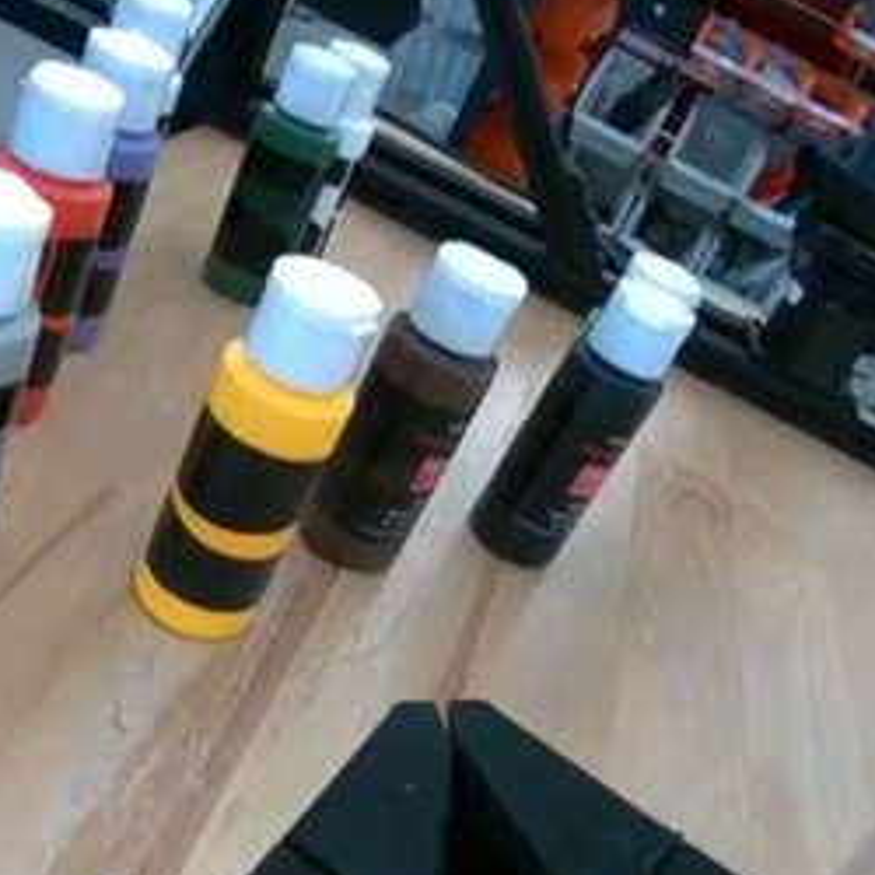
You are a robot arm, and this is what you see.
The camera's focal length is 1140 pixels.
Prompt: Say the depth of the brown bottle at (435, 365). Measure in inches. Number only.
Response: 12.1

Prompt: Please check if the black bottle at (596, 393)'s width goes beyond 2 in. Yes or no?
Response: no

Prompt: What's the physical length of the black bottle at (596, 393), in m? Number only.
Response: 0.098

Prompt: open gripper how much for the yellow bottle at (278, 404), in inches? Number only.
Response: 1.1

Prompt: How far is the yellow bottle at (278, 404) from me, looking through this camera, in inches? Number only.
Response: 10.2

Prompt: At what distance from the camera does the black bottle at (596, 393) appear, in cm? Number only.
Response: 35.3

